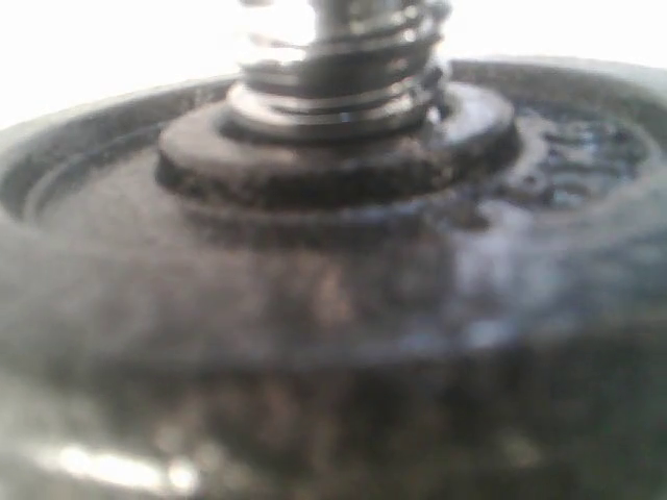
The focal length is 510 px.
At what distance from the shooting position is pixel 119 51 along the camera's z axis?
351 millimetres

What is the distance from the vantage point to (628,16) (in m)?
0.329

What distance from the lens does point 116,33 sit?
1.164 feet

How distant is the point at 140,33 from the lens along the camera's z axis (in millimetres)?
354

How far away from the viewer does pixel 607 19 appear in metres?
0.329

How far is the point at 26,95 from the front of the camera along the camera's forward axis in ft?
1.138

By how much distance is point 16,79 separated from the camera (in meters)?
0.350

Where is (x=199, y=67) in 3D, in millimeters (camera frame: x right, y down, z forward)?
(-88, -107, 344)

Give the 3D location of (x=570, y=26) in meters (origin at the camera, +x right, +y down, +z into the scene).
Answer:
(0.152, -0.128, 0.330)

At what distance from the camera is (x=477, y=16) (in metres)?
0.336

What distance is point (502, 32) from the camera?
332 mm
